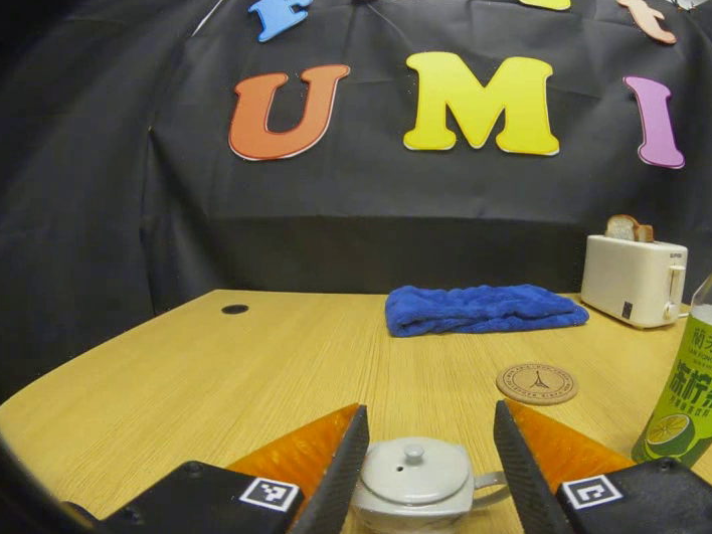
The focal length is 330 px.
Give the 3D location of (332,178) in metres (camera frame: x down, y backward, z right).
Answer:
(-0.209, -0.655, -0.056)

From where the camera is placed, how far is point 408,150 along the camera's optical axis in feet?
2.024

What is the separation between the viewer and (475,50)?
553 millimetres

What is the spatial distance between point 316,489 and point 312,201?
639mm

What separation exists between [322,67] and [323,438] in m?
0.837

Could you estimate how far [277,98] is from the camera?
679mm

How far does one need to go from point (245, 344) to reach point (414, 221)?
0.403m

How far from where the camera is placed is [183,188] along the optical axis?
70.8 cm

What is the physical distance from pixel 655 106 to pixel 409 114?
0.614 m

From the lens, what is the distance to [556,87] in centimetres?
51.1

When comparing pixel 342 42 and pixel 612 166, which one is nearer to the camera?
pixel 612 166

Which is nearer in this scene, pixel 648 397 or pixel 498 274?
pixel 648 397

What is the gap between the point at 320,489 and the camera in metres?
0.075

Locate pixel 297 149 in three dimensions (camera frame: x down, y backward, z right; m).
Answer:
(-0.294, -0.670, -0.142)

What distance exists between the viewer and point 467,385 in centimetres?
29.5

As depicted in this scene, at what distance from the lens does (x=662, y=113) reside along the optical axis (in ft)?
1.357

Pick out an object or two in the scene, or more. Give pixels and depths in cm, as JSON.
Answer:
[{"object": "teapot", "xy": [413, 487], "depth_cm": 10.0}]

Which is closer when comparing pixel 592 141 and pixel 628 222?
pixel 628 222
